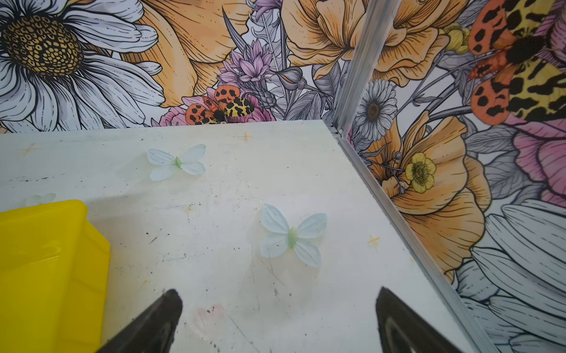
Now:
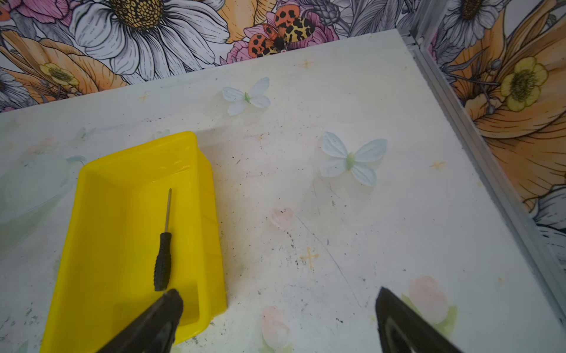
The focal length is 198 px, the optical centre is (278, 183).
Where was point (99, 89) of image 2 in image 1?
out of view
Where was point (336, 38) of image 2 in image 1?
[273, 119]
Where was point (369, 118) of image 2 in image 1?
[308, 192]
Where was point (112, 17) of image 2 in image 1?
[2, 54]
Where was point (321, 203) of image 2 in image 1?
[261, 293]
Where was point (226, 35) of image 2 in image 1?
[161, 99]
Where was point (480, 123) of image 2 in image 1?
[396, 200]
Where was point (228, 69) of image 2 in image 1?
[159, 132]
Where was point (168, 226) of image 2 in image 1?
out of view
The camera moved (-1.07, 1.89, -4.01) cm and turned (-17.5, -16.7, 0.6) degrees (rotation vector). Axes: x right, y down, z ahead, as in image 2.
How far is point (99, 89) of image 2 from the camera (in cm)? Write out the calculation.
Match in image 1: out of view, so can't triangulate
Estimated depth: about 51.7 cm
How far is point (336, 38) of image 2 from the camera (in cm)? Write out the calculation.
Match in image 1: (273, 119)
Lens distortion: small, but non-square pixels can throw off triangulation
Estimated depth: about 45.9 cm
